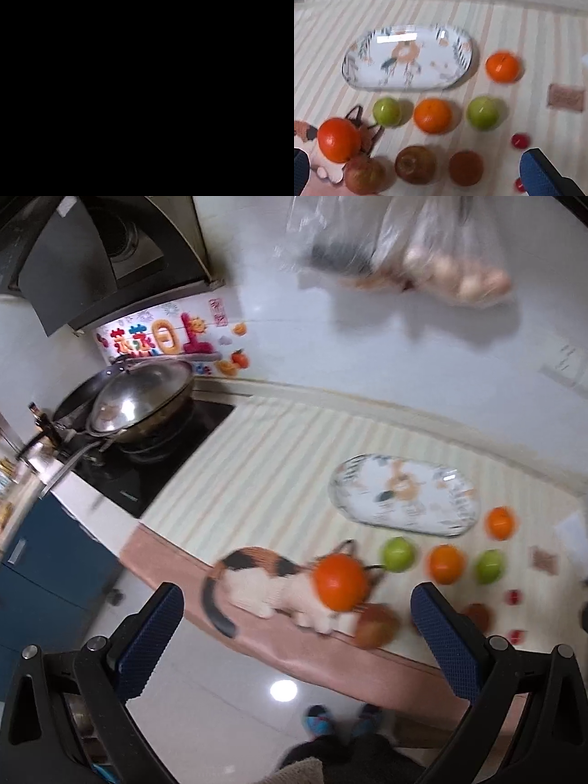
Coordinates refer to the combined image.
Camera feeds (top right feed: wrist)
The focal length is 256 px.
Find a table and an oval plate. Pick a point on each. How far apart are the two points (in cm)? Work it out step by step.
Table: pixel (540, 29), depth ≈ 49.7 cm
Oval plate: pixel (457, 62), depth ≈ 49.3 cm
Gap in the image plane ≈ 20.1 cm
Depth gap = 49.7 − 49.3 = 0.4 cm
Distance = √(gap in the image plane² + depth gap²) = √(20.1² + 0.4²) = 20.1 cm
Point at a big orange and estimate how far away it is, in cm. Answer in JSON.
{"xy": [338, 140], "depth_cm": 41.4}
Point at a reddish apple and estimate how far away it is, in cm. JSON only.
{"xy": [364, 175], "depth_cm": 37.7}
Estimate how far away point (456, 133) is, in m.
0.428
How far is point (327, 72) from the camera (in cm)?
58.5
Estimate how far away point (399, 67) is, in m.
0.528
